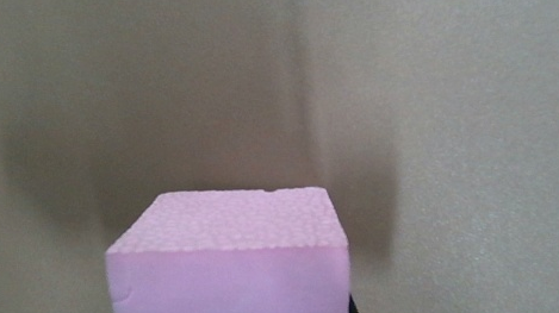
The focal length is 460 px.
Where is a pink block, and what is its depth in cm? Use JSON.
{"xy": [229, 281], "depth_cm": 11.0}
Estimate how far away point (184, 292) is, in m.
0.11
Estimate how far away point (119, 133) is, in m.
0.17
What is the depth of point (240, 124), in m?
0.17
